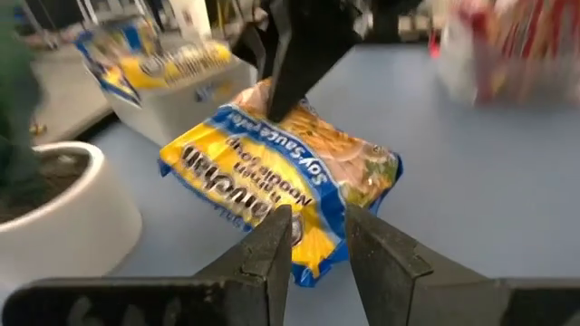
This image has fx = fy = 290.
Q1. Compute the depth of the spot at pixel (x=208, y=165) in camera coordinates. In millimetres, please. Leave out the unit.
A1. 171

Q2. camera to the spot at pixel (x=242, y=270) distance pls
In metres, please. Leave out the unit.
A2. 0.060

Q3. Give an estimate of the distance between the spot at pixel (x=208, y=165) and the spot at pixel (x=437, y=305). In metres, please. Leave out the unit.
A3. 0.144

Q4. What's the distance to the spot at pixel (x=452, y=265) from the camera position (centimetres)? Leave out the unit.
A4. 6.3

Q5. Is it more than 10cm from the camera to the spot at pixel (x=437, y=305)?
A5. No.

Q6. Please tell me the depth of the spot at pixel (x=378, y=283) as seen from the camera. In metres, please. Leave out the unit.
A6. 0.075

